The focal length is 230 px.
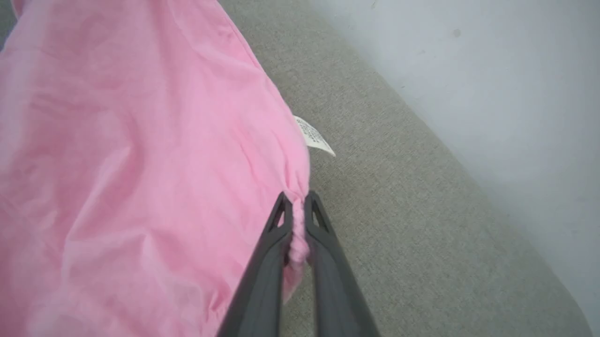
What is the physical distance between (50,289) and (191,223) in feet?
0.258

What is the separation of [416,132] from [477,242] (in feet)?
0.447

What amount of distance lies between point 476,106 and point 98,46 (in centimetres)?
43.7

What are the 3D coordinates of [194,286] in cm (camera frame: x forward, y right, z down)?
(13.6, -6.1, 7.0)

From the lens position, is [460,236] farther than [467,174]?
No

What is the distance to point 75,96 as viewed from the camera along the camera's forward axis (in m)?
0.158

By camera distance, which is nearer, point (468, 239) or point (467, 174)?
point (468, 239)

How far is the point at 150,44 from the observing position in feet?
0.603

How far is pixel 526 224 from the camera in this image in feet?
1.180

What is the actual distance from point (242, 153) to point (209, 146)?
0.084 feet

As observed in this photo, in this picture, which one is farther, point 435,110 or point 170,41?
point 435,110

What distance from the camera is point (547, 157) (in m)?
0.288

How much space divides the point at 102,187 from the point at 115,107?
0.062 metres

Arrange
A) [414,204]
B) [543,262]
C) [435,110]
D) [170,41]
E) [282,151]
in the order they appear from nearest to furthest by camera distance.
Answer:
1. [282,151]
2. [170,41]
3. [414,204]
4. [543,262]
5. [435,110]

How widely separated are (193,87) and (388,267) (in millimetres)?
219

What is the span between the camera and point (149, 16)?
189mm

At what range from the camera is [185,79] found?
18.4 cm

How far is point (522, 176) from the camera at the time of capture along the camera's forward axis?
326mm

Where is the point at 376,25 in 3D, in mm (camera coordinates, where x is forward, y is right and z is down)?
(372, 127, -233)

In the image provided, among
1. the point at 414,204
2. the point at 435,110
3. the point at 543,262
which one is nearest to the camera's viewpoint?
the point at 414,204

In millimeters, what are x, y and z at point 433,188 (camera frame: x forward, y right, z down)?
(247, 145, 22)

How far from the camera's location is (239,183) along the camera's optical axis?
0.537ft

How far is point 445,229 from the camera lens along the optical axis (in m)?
0.231
